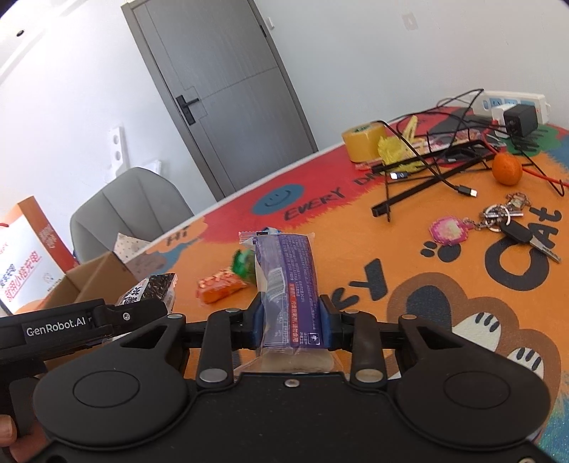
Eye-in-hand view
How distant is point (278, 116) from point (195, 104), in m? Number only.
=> 0.61
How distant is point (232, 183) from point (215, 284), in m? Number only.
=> 1.76
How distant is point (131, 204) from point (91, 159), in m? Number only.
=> 1.14
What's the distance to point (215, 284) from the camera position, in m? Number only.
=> 0.28
